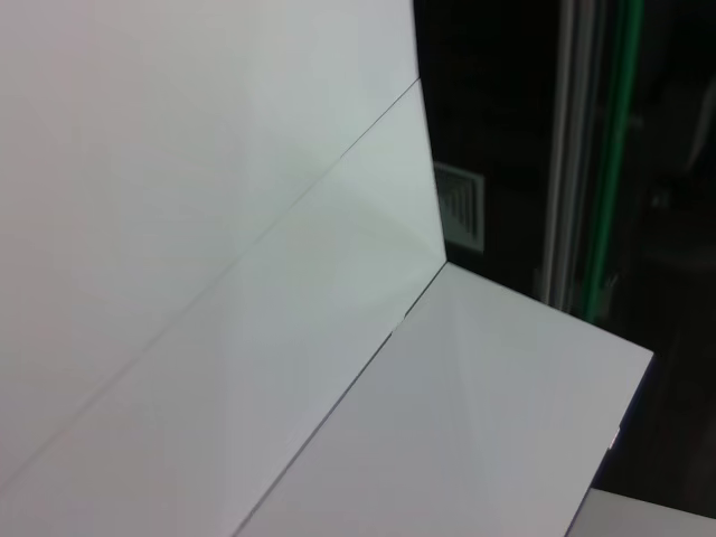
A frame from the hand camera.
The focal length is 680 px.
Is point column 30, row 521 at less than 110 cm from the camera? True or false?
true
Which is nearer in depth, point column 265, row 461 or point column 187, row 219? Answer in a sentence.
I'd say point column 187, row 219.
Checking: how far is point column 244, row 128 from my camera right now? Tell me briefly.
75.7 cm or so.
Depth estimate for point column 453, row 40, please. Tell me briefly.
278.0 cm, roughly.
What's the range from the camera to point column 254, row 480? Tell me briefly.
Roughly 96.5 cm.
Measure point column 244, row 128 to point column 265, row 461, straight line. Answer in a sentence.
That's roughly 48.4 cm.
Estimate the distance between the camera and point column 436, row 462. Answer in a sentence.
It's roughly 102.1 cm from the lens.
